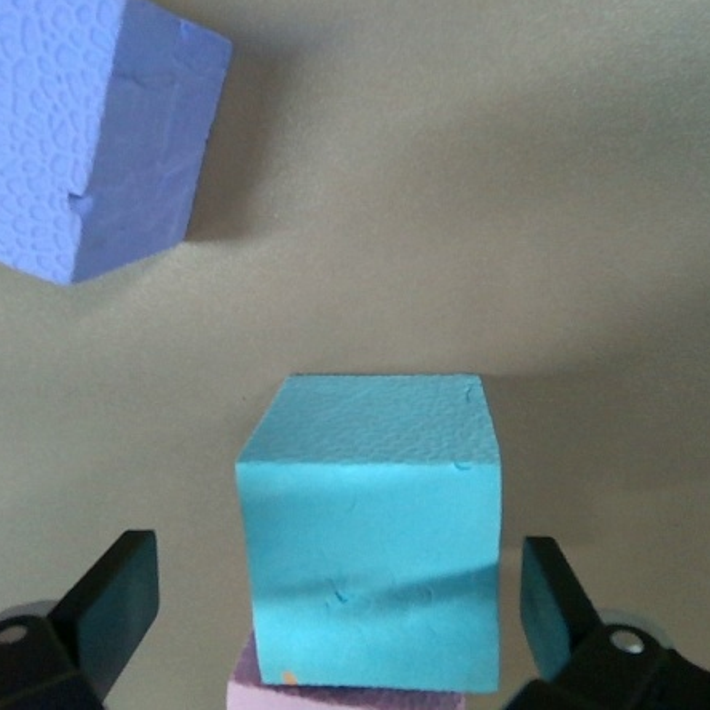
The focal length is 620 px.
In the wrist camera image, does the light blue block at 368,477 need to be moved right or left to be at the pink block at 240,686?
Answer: Left.
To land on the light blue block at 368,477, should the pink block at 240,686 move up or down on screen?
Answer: Up.
